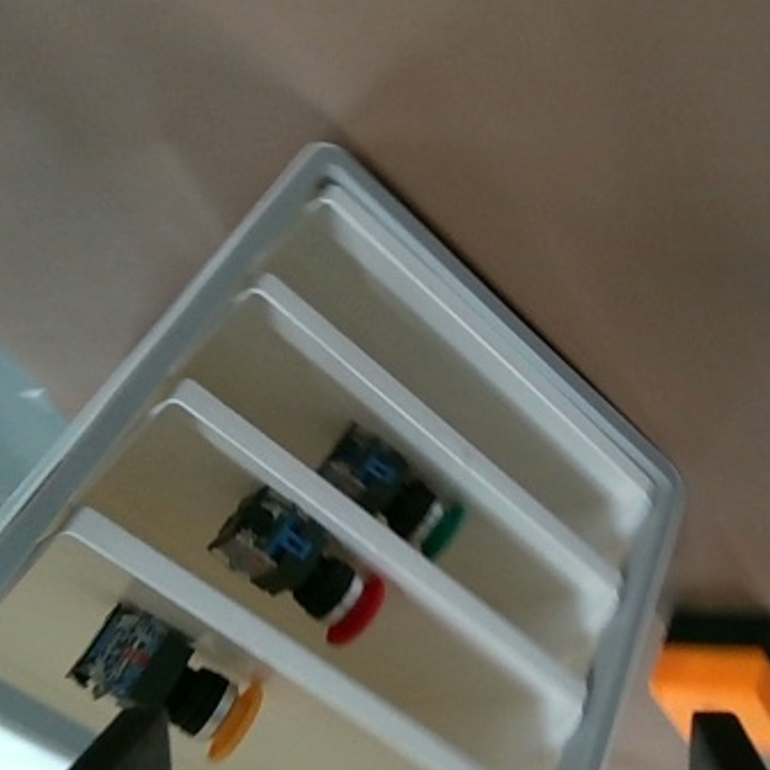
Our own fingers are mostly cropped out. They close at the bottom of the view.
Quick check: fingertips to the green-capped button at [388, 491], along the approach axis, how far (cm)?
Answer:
29.5cm forward.
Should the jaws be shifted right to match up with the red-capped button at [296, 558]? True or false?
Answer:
false
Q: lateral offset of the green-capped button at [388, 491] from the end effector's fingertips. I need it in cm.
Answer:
4.0cm left, more or less.
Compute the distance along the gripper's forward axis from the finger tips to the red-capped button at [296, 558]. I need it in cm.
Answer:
It's 23.3cm.
